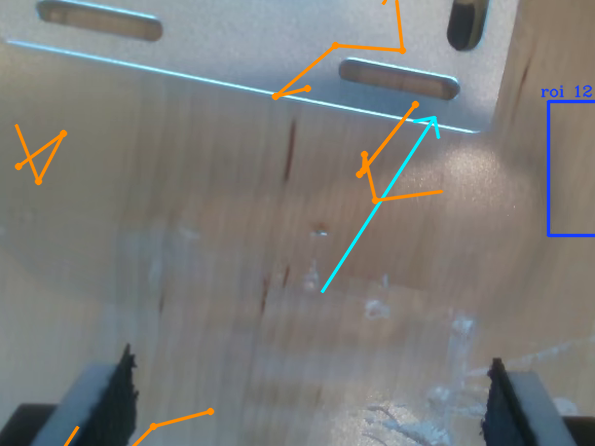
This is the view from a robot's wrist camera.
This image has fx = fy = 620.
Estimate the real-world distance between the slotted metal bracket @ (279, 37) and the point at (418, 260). Approximately 7.1 centimeters
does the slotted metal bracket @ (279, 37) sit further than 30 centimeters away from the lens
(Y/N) N
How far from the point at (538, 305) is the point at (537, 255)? Approximately 1.5 centimeters
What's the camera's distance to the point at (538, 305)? Approximately 17.6 centimeters
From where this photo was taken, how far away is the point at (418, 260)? Approximately 17.4 centimeters
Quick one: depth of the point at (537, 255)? Approximately 17.4 centimeters
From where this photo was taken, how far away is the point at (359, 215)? Approximately 17.2 centimeters
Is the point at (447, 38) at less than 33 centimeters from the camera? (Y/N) Y
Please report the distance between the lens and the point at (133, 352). Approximately 17.8 centimeters
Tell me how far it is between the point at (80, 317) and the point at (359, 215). Approximately 8.2 centimeters
